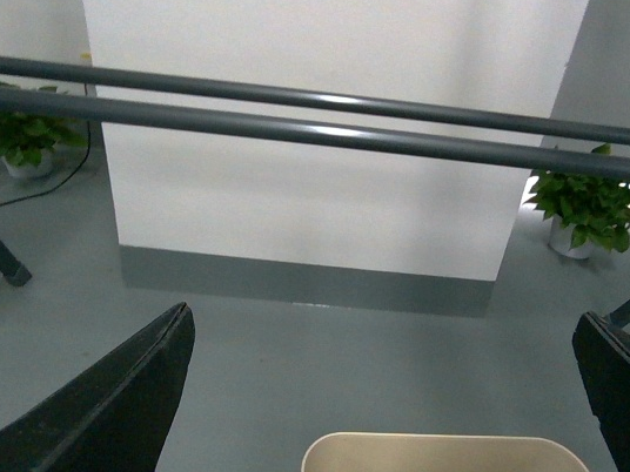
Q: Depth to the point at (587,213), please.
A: 1395 millimeters
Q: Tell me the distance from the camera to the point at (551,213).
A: 1450 millimeters
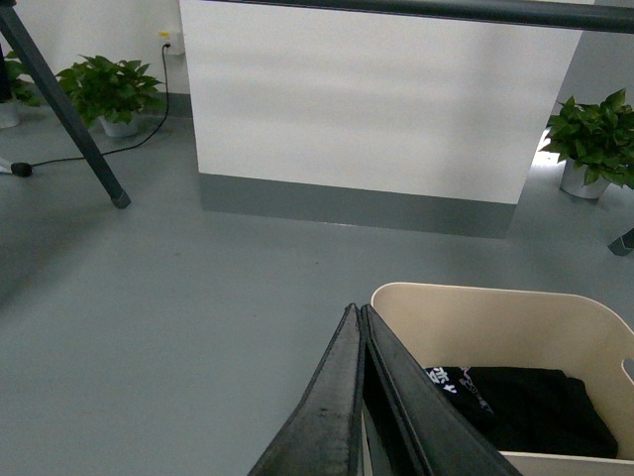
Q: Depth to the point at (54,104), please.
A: 889 millimeters
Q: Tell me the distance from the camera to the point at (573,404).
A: 596 millimeters
